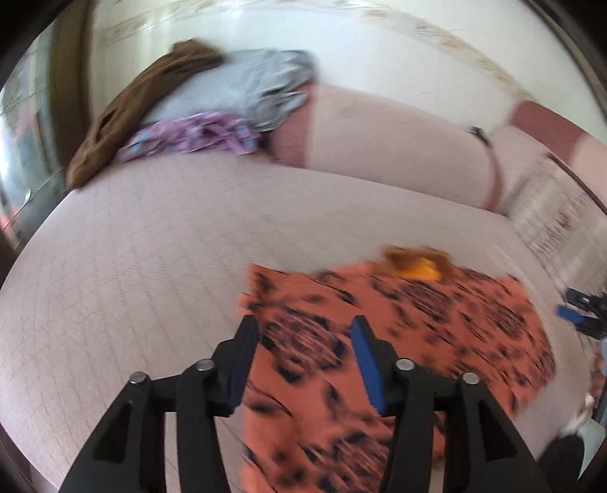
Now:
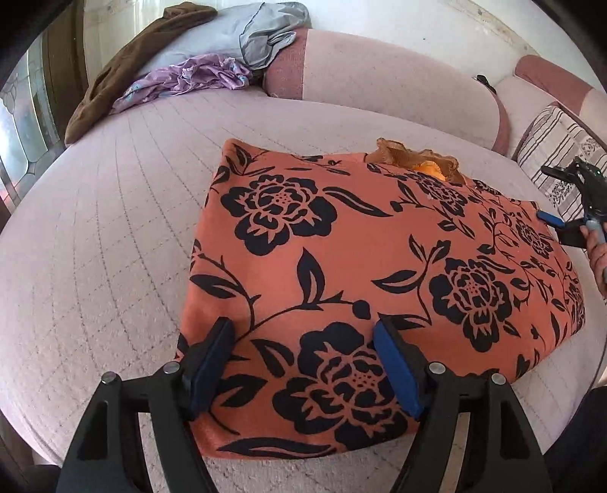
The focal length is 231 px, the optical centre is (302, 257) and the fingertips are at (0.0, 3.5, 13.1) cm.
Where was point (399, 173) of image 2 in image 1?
[396, 287]
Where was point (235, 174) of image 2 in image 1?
[261, 306]
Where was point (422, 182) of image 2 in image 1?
[414, 295]
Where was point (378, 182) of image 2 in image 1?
[378, 308]
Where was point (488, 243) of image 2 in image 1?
[465, 345]
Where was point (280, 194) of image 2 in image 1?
[302, 329]
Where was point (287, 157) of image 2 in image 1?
[302, 279]
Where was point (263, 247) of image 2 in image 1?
[293, 377]
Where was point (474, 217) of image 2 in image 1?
[456, 319]
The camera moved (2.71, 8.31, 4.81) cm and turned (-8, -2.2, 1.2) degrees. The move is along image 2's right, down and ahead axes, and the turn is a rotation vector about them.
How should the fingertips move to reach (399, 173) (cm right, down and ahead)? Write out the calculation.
Same point in image 1: (396, 287)
Lens distortion: too large to triangulate
Estimated depth ≈ 20.9 cm
Right of the camera ≈ 9.9 cm
Down from the camera ≈ -8.6 cm
Offset = (right, down, depth) − fingertips = (9.9, -8.6, 20.9) − (0.0, 3.5, 13.1) = (9.9, -12.1, 7.8) cm
Would closing now pinch that exact spot? no
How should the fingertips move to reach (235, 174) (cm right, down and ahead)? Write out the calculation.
Same point in image 1: (261, 306)
Lens distortion: too large to triangulate
Estimated depth ≈ 17.6 cm
Right of the camera ≈ -5.5 cm
Down from the camera ≈ -6.9 cm
Offset = (right, down, depth) − fingertips = (-5.5, -6.9, 17.6) − (0.0, 3.5, 13.1) = (-5.5, -10.4, 4.5) cm
Would closing now pinch that exact spot? no
